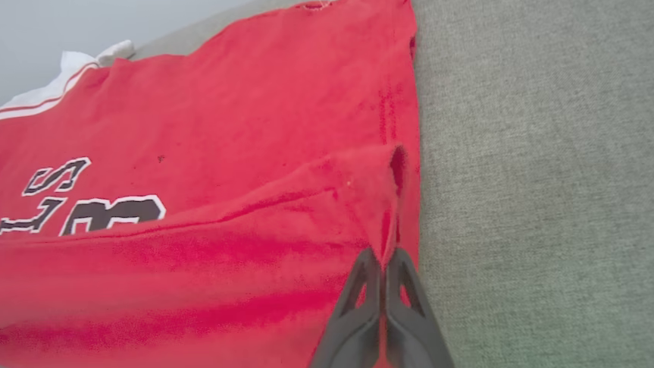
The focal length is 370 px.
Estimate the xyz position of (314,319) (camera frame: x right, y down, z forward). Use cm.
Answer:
(-0.4, 5.1, 14.1)

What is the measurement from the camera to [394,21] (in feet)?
0.714

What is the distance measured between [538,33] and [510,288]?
0.136 metres

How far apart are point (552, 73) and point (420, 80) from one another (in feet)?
0.215

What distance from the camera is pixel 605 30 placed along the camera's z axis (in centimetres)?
16.8

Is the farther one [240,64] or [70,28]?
[70,28]

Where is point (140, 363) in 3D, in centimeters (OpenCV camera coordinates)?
(-8.5, 8.2, 17.9)

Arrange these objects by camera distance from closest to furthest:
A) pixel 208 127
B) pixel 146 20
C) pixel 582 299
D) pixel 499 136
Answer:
1. pixel 582 299
2. pixel 499 136
3. pixel 208 127
4. pixel 146 20

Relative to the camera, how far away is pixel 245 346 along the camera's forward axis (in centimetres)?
15.5

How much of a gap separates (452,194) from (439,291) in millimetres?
42

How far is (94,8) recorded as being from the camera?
0.536 meters

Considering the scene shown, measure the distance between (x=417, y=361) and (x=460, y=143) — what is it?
12.4 centimetres

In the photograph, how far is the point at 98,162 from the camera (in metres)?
0.262

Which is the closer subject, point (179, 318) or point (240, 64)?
point (179, 318)

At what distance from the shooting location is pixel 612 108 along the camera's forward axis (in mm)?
147

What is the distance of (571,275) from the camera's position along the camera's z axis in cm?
12.6

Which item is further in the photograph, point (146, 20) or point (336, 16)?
point (146, 20)

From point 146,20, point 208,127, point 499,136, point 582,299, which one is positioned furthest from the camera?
point 146,20

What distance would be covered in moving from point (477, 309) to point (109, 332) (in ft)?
0.553

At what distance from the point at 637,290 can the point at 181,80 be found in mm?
281

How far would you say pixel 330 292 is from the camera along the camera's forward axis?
13.6cm

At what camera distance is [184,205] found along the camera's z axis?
0.204m

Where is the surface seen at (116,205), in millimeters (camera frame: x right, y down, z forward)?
(-119, 12, 229)
